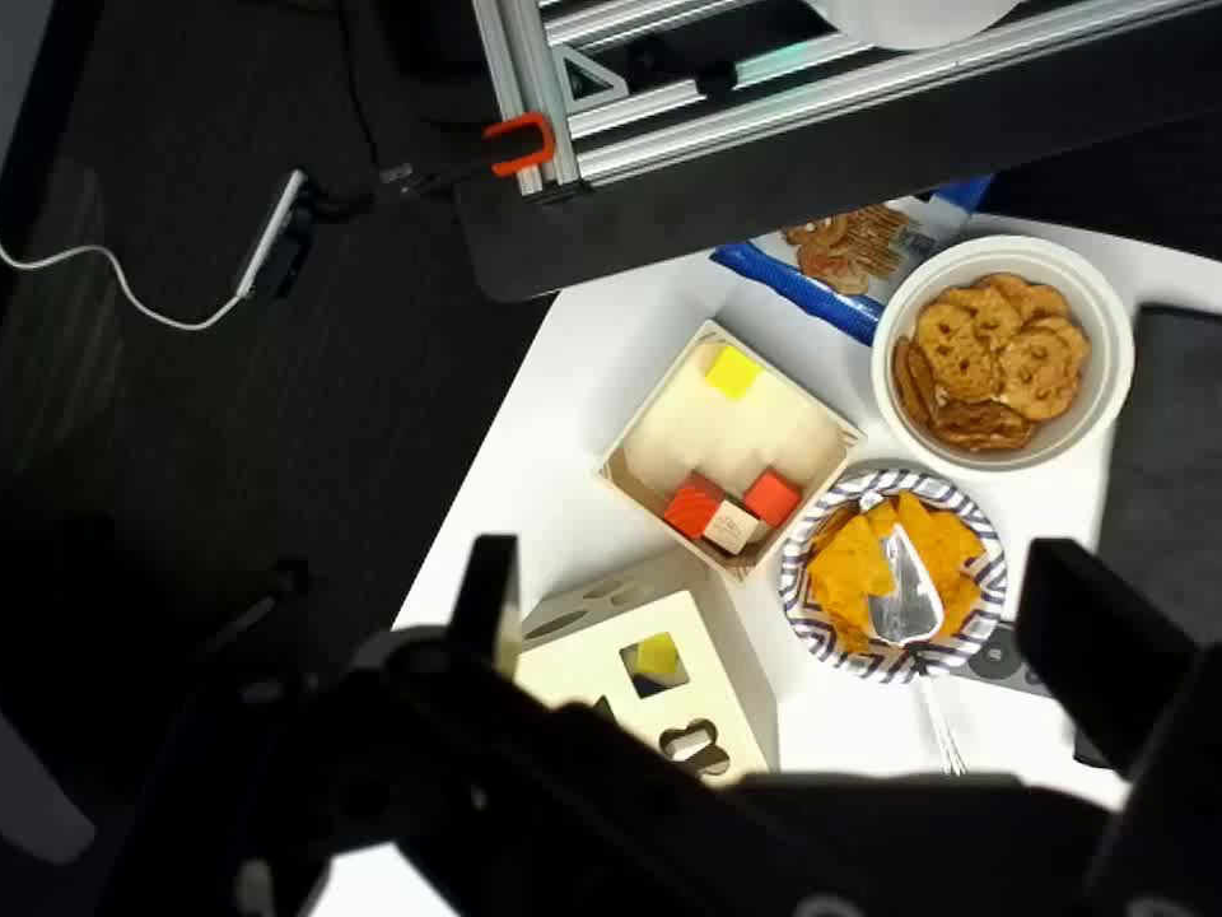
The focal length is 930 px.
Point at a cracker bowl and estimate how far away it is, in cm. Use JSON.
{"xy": [1110, 355], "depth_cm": 58.9}
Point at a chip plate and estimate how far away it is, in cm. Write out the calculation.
Location: (989, 566)
Opposite edges: (823, 493), (965, 665)
Size in pixels = √((965 − 823)² + (665 − 493)²) = 223 px
True size ≈ 15.5 cm
Distance from the camera = focal length × true size ÷ size in pixels = 930 × 15.5 ÷ 223 = 64.6 cm
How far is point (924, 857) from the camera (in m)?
0.086
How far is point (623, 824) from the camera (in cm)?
8.1
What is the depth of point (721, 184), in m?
0.600
